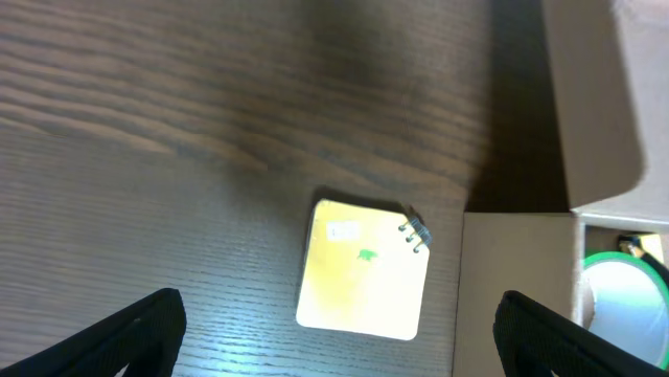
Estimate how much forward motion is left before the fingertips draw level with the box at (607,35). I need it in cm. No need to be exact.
9cm.
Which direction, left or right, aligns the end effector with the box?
Right.
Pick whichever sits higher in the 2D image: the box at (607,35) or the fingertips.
The box at (607,35).
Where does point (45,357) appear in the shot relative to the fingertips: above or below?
Below.
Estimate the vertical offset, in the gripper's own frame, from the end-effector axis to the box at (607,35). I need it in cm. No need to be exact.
Up 7cm.
